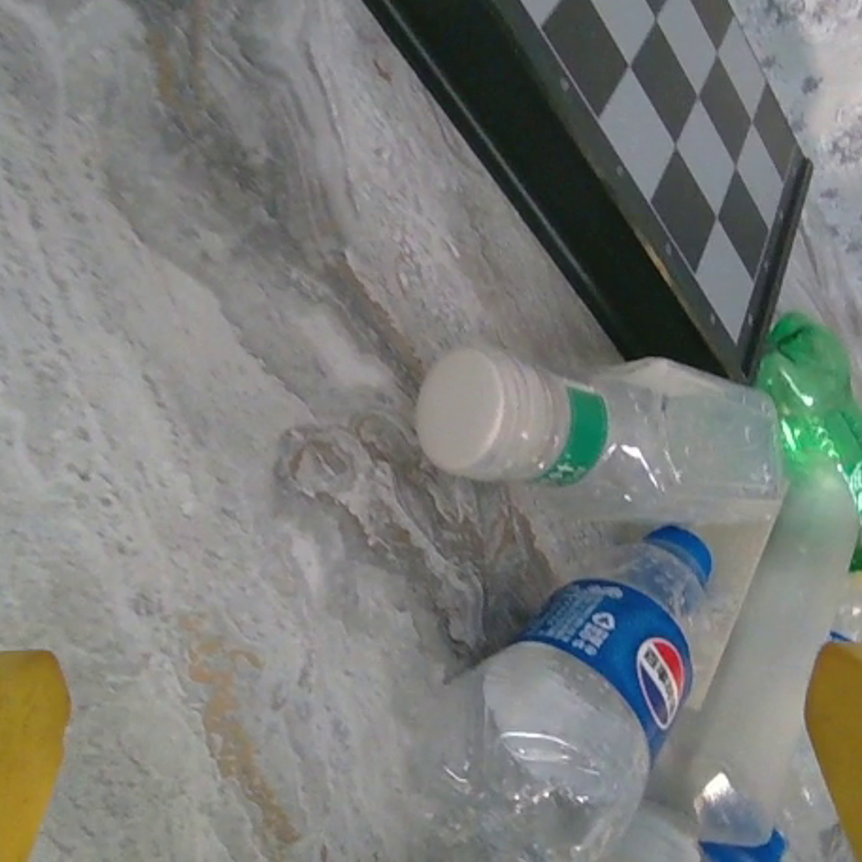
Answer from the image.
(1) Does the frosted square-sided bottle located at (663,442) span more than 2 centimetres in width?
A) No B) Yes
Solution: B
(2) As the image shows it, is the frosted square-sided bottle located at (663,442) left or right of the green bottle located at (804,363)?
A) right B) left
Solution: B
